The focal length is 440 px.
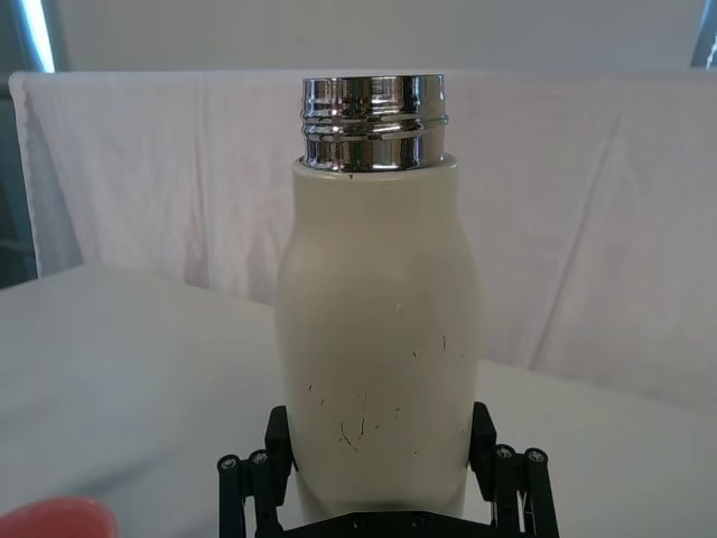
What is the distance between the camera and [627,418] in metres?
0.412

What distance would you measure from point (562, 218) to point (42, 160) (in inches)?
34.77

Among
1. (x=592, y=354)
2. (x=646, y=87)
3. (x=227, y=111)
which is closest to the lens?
(x=646, y=87)

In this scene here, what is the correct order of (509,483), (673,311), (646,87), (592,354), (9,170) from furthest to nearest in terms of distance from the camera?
(9,170), (592,354), (673,311), (646,87), (509,483)

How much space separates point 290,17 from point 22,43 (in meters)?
0.774

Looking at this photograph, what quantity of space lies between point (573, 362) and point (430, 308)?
0.466 meters

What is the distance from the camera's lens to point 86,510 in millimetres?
208

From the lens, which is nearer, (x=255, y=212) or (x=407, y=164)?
(x=407, y=164)

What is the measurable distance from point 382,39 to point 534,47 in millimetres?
183

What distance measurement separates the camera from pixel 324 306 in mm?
115

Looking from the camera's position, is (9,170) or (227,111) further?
(9,170)

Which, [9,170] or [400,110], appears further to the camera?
[9,170]

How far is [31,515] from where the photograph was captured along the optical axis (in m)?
0.205

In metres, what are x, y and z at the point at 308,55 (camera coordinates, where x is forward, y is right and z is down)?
(0.594, -0.074, -0.299)

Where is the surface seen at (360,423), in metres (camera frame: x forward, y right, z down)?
(0.127, -0.001, 0.042)

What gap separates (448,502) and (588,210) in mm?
402

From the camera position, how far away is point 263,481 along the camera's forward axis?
0.462ft

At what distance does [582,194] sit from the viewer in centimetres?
45.8

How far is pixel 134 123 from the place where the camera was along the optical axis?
707 mm

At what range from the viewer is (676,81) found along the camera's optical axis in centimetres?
40.2

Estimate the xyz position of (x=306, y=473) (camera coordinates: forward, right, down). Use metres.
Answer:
(0.146, -0.019, 0.065)

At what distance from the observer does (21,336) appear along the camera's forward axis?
21.05 inches
